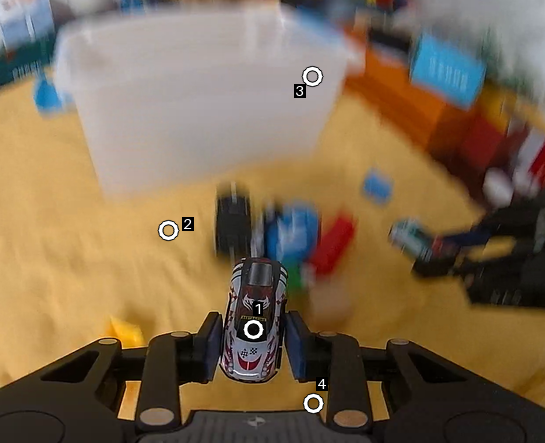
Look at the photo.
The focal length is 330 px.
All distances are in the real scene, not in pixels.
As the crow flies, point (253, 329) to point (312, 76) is 0.234 m.
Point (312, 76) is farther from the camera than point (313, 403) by 0.083 m.
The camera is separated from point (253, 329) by 0.128 m.
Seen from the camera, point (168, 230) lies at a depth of 0.266 m.
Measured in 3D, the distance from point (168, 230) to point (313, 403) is 0.177 m.
